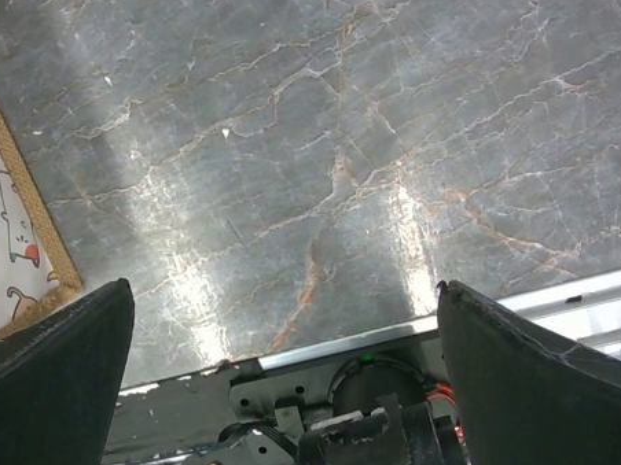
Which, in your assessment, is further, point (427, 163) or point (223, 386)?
point (223, 386)

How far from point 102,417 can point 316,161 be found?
0.233 meters

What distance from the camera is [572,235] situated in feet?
1.108

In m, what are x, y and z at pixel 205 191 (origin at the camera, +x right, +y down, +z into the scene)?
(-0.067, -0.026, 0.342)

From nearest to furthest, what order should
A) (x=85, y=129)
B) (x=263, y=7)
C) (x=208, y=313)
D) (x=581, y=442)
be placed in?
(x=581, y=442) → (x=263, y=7) → (x=85, y=129) → (x=208, y=313)

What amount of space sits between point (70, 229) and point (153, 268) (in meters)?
0.061

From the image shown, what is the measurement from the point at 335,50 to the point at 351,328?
0.584 feet

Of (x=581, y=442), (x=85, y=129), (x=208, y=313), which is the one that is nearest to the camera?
(x=581, y=442)

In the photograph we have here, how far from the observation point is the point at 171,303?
1.192 ft

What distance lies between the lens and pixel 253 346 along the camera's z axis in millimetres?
368

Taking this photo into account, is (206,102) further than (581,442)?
Yes

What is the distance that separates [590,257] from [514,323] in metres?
0.268

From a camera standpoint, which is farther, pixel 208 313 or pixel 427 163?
pixel 208 313

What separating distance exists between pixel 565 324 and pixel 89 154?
32.7cm

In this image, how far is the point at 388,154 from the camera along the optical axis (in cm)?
33.0

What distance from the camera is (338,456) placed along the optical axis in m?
0.245

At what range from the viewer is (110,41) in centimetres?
32.1

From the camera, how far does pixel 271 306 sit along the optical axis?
1.182ft

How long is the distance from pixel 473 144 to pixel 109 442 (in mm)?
334

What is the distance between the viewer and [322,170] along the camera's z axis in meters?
0.335

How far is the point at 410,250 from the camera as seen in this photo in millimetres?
346

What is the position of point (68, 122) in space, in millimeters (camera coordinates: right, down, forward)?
(-154, -70, 335)

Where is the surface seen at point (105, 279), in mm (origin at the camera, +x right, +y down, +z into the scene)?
(-141, 32, 361)
